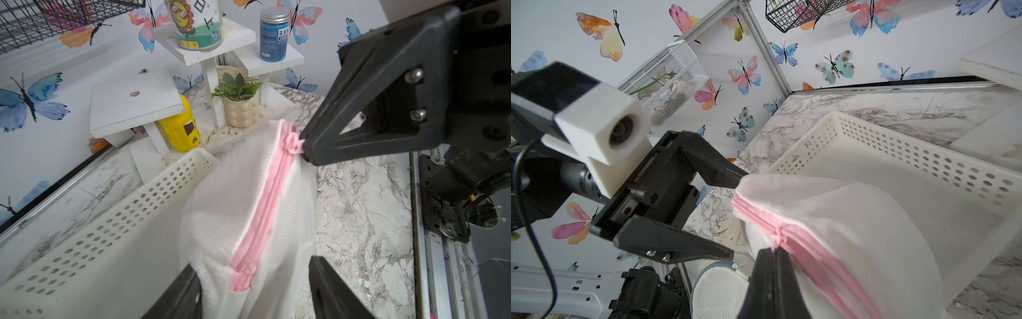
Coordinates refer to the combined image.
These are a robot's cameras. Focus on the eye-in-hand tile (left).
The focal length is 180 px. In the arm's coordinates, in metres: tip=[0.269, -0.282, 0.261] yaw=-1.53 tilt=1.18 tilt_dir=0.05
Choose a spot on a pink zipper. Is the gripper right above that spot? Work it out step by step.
Pink zipper: at (265, 204)
Where the gripper would land: (258, 263)
Offset right in the image ≈ 0.004 m
Offset up in the image ≈ 0.019 m
Image right, in the arm's axes = (cos(yaw), sin(yaw)) = (cos(-1.53), sin(-1.53)) = (0.041, -0.999)
Image up, in the arm's axes = (-sin(yaw), cos(yaw)) = (0.999, 0.041)
Move = offset right * image right + offset up * image up = 0.004 * (0.041, -0.999) + 0.019 * (0.999, 0.041) = (0.019, -0.003) m
Goal = tip + move = (0.269, -0.282) + (0.019, -0.003) = (0.288, -0.285) m
Length of the move = sqrt(0.019^2 + (-0.003)^2) = 0.019 m
Lined up (within 0.02 m)? 0.019 < 0.02, so yes
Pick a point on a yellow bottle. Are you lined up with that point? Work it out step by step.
Yellow bottle: at (180, 129)
Where the gripper would land: (258, 263)
Offset right in the image ≈ -0.175 m
Offset up in the image ≈ 0.286 m
Image right, in the arm's axes = (cos(yaw), sin(yaw)) = (cos(-1.53), sin(-1.53)) = (0.041, -0.999)
Image up, in the arm's axes = (-sin(yaw), cos(yaw)) = (0.999, 0.041)
Move = offset right * image right + offset up * image up = -0.175 * (0.041, -0.999) + 0.286 * (0.999, 0.041) = (0.279, 0.187) m
Goal = tip + move = (0.269, -0.282) + (0.279, 0.187) = (0.548, -0.095) m
Length of the move = sqrt(0.279^2 + 0.187^2) = 0.336 m
Lined up (within 0.02 m)? 0.336 >= 0.02, so no
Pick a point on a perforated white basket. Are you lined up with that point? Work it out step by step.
Perforated white basket: at (111, 234)
Where the gripper would land: (258, 263)
Offset right in the image ≈ -0.255 m
Offset up in the image ≈ 0.087 m
Image right, in the arm's axes = (cos(yaw), sin(yaw)) = (cos(-1.53), sin(-1.53)) = (0.041, -0.999)
Image up, in the arm's axes = (-sin(yaw), cos(yaw)) = (0.999, 0.041)
Move = offset right * image right + offset up * image up = -0.255 * (0.041, -0.999) + 0.087 * (0.999, 0.041) = (0.076, 0.258) m
Goal = tip + move = (0.269, -0.282) + (0.076, 0.258) = (0.345, -0.024) m
Length of the move = sqrt(0.076^2 + 0.258^2) = 0.269 m
Lined up (within 0.02 m)? 0.269 >= 0.02, so no
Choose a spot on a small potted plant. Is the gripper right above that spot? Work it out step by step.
Small potted plant: at (240, 108)
Where the gripper would land: (258, 263)
Offset right in the image ≈ -0.049 m
Offset up in the image ≈ 0.371 m
Image right, in the arm's axes = (cos(yaw), sin(yaw)) = (cos(-1.53), sin(-1.53)) = (0.041, -0.999)
Image up, in the arm's axes = (-sin(yaw), cos(yaw)) = (0.999, 0.041)
Move = offset right * image right + offset up * image up = -0.049 * (0.041, -0.999) + 0.371 * (0.999, 0.041) = (0.369, 0.064) m
Goal = tip + move = (0.269, -0.282) + (0.369, 0.064) = (0.638, -0.218) m
Length of the move = sqrt(0.369^2 + 0.064^2) = 0.375 m
Lined up (within 0.02 m)? 0.375 >= 0.02, so no
